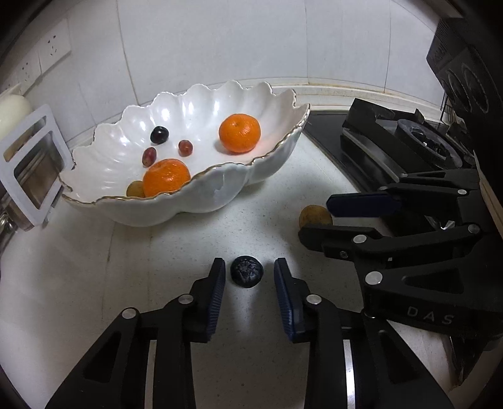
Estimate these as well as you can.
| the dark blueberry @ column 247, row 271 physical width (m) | 0.02 |
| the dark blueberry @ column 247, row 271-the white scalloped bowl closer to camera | dark blueberry |
